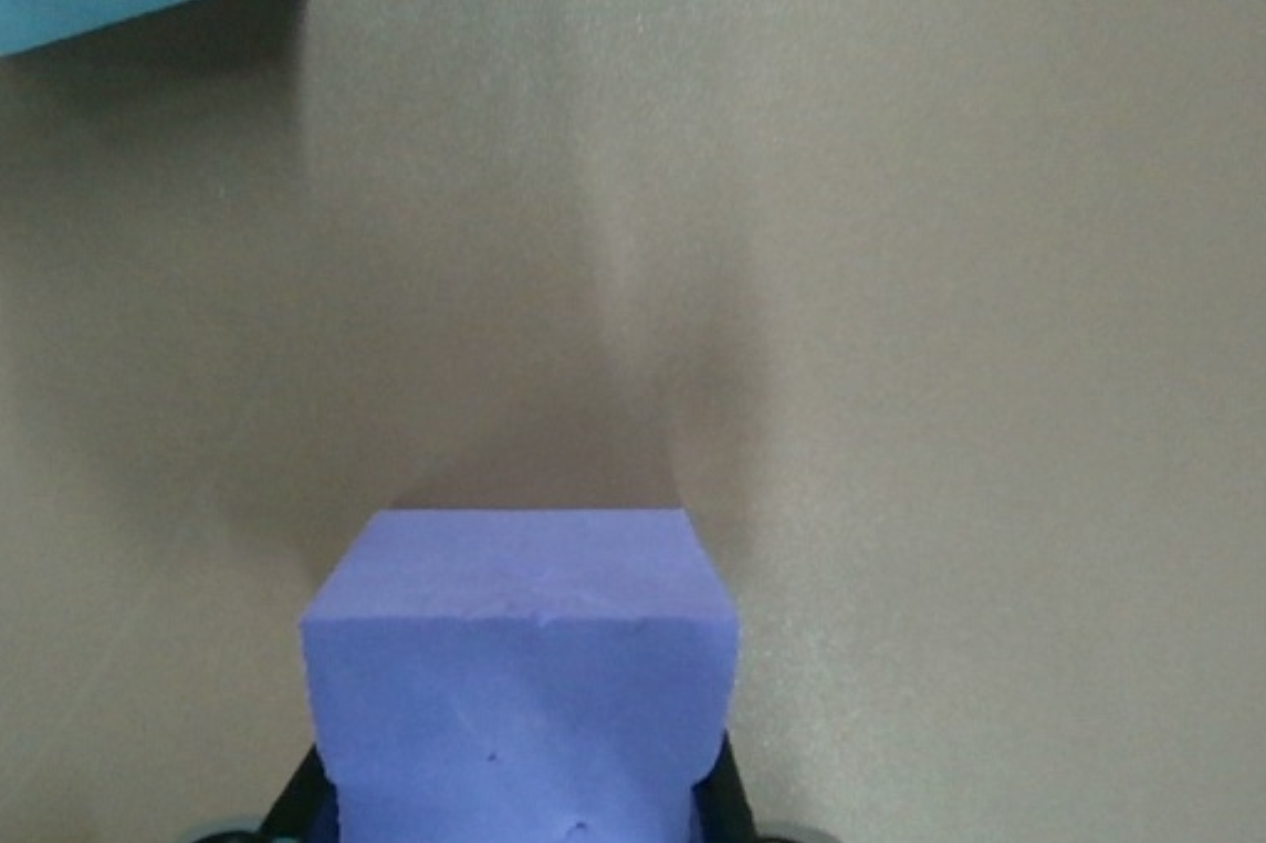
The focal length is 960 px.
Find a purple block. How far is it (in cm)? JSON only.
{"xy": [522, 668], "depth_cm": 12.8}
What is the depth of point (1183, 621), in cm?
19.2
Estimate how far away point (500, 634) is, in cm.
12.7
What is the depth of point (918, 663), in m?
0.194
